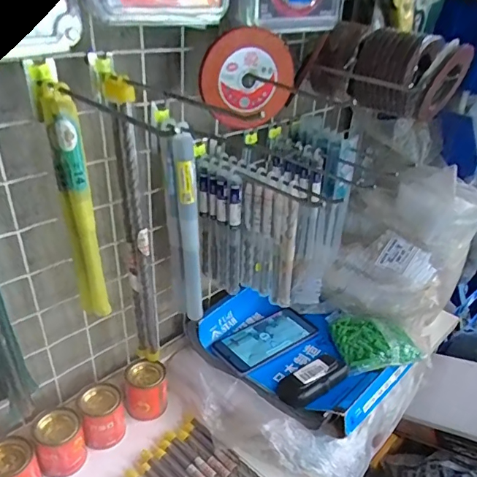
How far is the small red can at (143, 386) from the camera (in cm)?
64.8
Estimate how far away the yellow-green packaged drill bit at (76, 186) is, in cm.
47.3
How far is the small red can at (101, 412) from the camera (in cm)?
60.6
